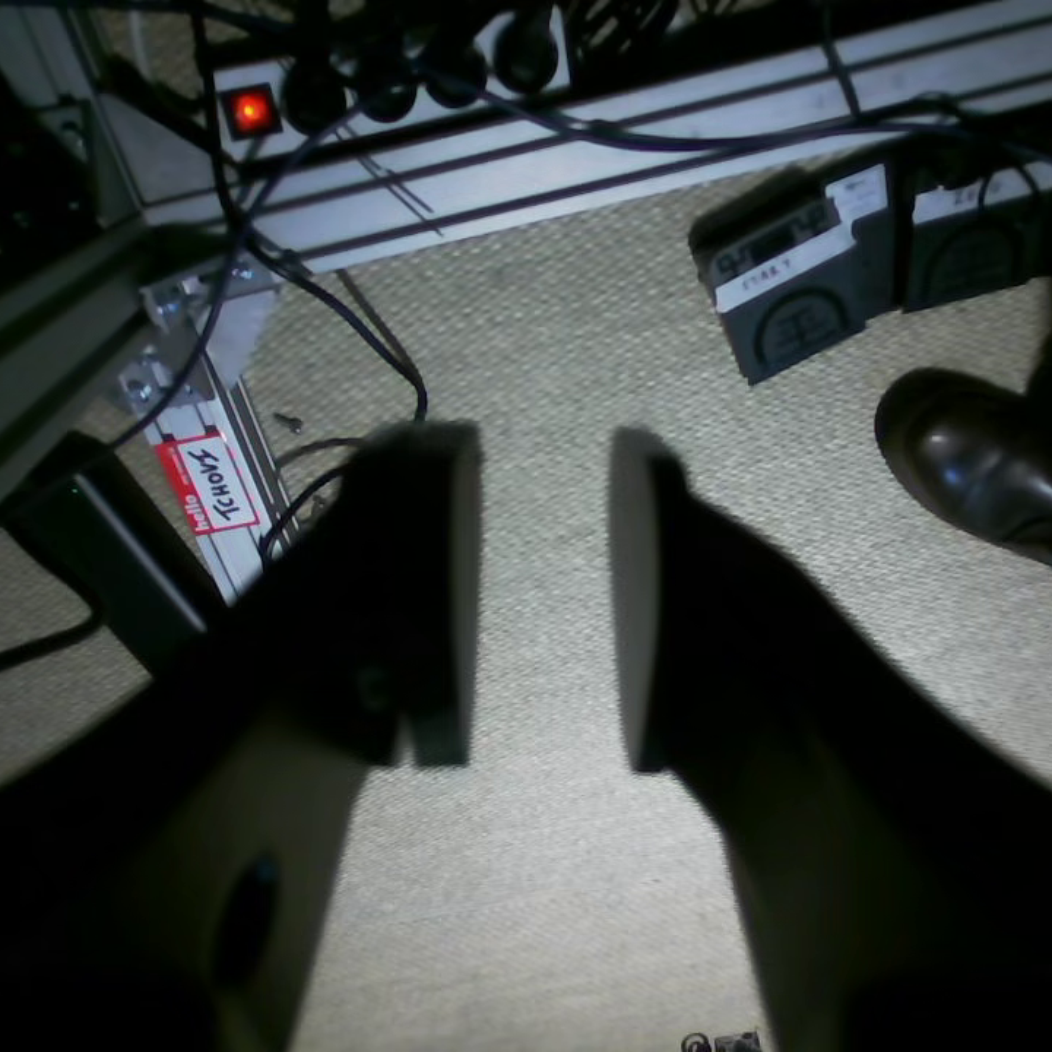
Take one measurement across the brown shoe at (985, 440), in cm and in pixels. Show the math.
Physical size ≈ 11.5 cm
Edges: (950, 524), (1007, 391)
Apparent size = sqrt((1007 - 950)^2 + (524 - 391)^2) = 145 px
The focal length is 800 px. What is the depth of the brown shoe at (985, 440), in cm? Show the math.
Distance from the camera = focal length * physical size / apparent size = 800 * 11.5 / 145 = 63.4 cm
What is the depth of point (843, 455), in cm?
69.6
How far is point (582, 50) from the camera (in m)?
0.504
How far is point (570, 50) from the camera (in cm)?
49.4
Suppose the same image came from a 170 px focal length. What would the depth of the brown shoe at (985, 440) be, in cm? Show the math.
Distance from the camera = focal length * physical size / apparent size = 170 * 11.5 / 145 = 13.5 cm
